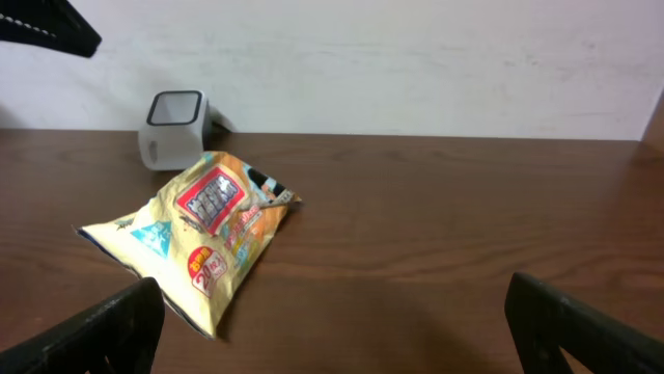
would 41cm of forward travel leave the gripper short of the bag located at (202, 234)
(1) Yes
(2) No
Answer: 2
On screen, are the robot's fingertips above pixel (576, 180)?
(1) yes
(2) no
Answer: 2
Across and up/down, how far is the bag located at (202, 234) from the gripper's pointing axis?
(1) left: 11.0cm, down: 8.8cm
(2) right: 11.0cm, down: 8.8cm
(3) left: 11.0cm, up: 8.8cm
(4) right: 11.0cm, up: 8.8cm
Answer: 1
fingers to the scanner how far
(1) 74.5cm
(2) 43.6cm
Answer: 2
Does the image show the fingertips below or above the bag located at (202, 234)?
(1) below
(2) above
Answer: 1
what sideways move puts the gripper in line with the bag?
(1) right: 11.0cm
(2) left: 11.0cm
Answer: 2
